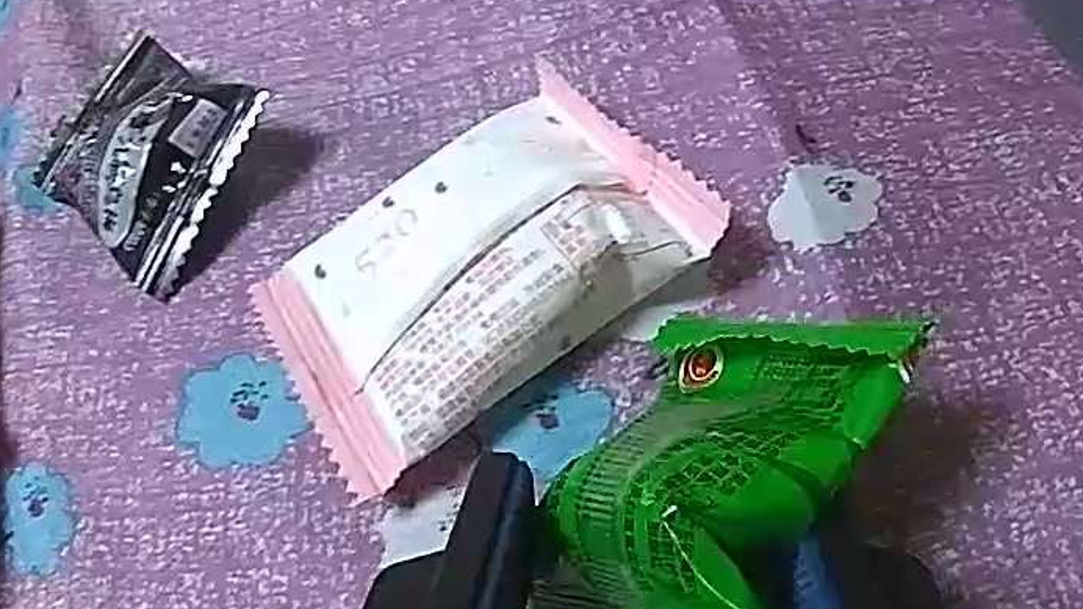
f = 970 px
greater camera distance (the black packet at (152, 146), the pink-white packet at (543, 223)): the black packet
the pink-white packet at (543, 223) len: 7 centimeters
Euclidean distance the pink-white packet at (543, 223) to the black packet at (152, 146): 9 centimeters
